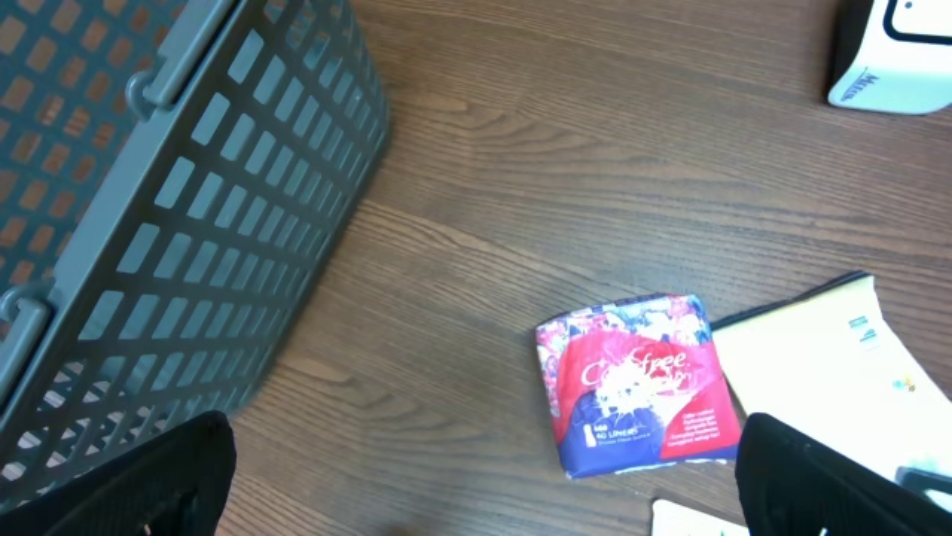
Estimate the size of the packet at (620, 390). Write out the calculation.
True span ~ 12.7 cm
Opposite edges: (549, 405), (720, 371)
Span in the image = sqrt((720 - 549)**2 + (405 - 371)**2) = 174 px
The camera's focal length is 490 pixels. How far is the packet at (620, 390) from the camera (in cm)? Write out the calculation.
Depth = focal length * true span / span in the image = 490 * 12.7 / 174 = 35.8 cm
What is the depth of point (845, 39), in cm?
40.6
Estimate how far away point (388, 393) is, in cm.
44.0
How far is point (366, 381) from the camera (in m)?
0.445
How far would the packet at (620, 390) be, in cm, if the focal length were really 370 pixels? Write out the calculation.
Depth = focal length * true span / span in the image = 370 * 12.7 / 174 = 27.0 cm
